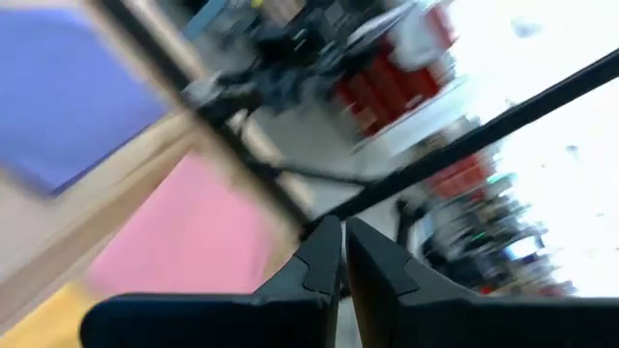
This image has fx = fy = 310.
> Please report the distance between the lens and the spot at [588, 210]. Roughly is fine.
~376 centimetres
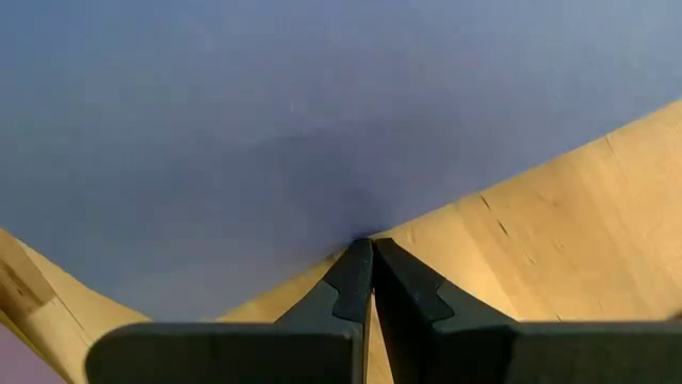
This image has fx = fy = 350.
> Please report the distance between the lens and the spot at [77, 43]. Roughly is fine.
~10 centimetres
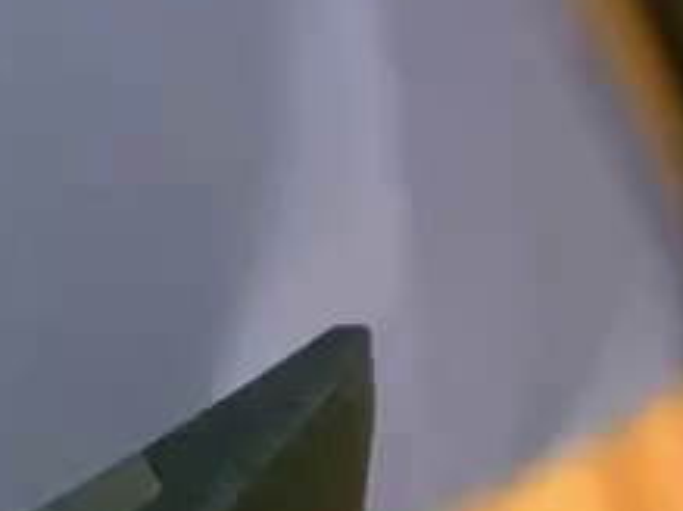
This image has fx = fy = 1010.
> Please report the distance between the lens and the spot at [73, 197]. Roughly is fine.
~22 centimetres
